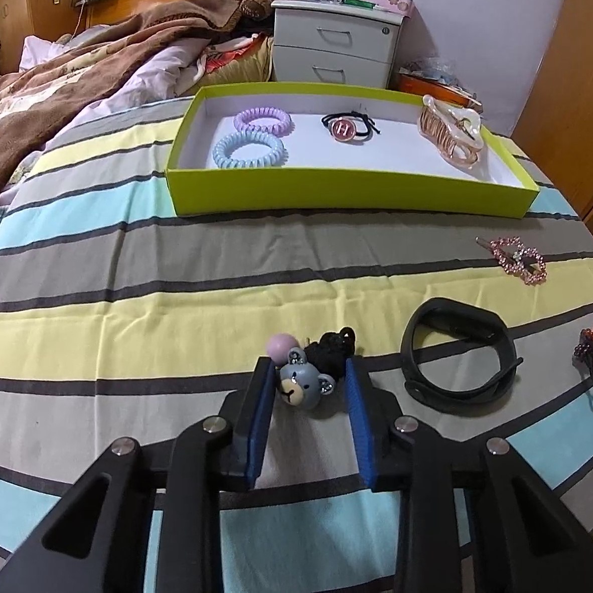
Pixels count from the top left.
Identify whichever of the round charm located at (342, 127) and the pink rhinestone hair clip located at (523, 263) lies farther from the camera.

The farther one is the round charm.

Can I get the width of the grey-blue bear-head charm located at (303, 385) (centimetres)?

Probably around 1.9 centimetres.

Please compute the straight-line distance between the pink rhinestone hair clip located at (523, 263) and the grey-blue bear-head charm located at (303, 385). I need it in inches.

~6.8 inches

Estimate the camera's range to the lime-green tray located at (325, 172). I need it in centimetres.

The camera is 16.3 centimetres from the lime-green tray located at (325, 172).

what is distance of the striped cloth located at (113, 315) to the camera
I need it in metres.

The depth is 0.135 metres.

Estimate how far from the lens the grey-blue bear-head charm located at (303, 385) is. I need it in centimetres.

I'd say 10.8 centimetres.

